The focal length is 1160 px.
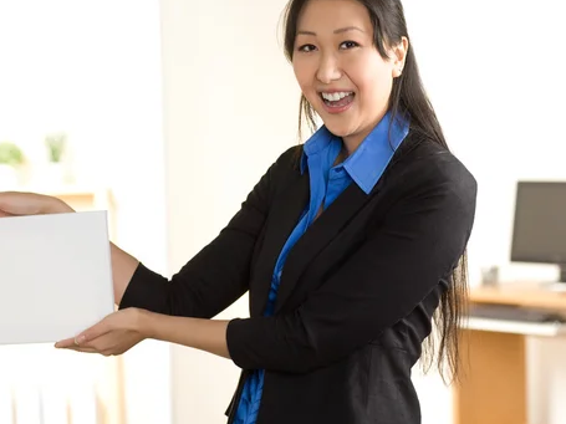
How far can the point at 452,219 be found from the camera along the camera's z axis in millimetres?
1708

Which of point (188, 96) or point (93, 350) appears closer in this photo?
point (93, 350)

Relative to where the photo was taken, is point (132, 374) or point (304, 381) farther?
point (132, 374)

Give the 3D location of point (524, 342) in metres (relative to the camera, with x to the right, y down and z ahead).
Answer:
(1.08, 0.58, 5.22)

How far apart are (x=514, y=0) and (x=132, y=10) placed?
5.56ft

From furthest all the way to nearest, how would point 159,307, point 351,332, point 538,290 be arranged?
point 538,290
point 159,307
point 351,332

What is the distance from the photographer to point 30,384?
17.0 ft

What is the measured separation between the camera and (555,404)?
208 inches

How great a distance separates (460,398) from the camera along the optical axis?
16.5 feet

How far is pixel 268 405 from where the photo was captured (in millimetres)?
1718

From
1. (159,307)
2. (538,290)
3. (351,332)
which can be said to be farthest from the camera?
(538,290)

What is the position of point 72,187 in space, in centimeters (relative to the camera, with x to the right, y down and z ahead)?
(-89, -11, 490)

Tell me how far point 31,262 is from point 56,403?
330 cm

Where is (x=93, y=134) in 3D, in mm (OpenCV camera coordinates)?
(-845, -345, 5185)

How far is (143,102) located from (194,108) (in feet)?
0.86

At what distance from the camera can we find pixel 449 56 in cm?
537

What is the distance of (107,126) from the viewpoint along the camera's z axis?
516 cm

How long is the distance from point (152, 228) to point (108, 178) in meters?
0.30

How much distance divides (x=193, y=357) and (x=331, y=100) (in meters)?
3.67

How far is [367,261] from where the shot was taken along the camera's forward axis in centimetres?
169

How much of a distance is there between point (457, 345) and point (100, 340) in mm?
589

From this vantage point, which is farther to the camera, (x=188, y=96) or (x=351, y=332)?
(x=188, y=96)

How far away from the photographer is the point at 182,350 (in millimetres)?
5252
